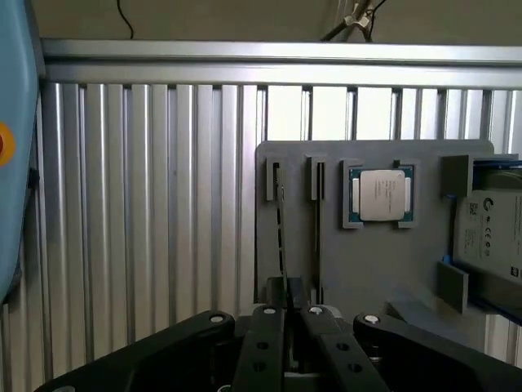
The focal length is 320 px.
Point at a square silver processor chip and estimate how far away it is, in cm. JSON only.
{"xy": [381, 187], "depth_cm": 26.9}
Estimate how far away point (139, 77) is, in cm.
28.4
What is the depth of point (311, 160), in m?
0.282
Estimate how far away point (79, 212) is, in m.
0.294
